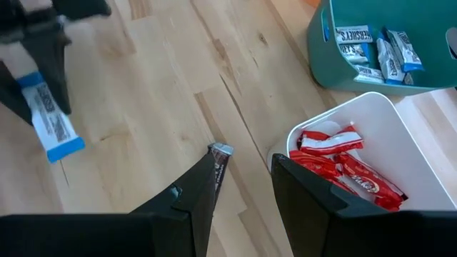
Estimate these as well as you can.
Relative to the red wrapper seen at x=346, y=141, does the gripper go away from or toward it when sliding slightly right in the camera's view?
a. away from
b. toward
b
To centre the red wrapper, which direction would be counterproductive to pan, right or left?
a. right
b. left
b
